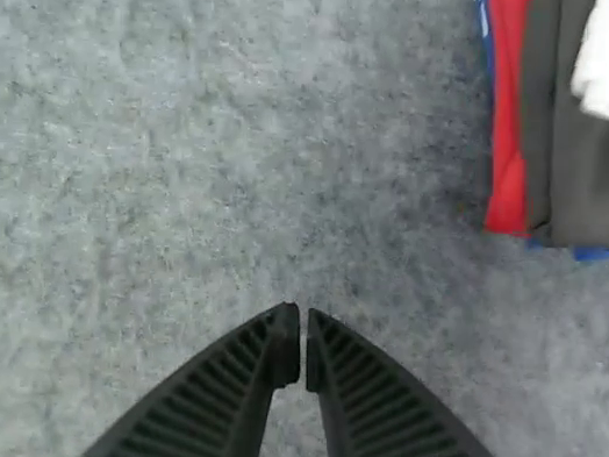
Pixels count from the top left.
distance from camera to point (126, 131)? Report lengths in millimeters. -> Roughly 170 mm
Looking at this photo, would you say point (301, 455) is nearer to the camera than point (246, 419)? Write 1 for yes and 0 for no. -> 0
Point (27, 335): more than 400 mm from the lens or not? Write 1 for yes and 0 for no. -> 0
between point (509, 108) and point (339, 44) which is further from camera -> Point (339, 44)
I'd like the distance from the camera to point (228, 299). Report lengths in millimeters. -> Roughly 164 mm
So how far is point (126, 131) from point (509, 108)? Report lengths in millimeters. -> Roughly 116 mm
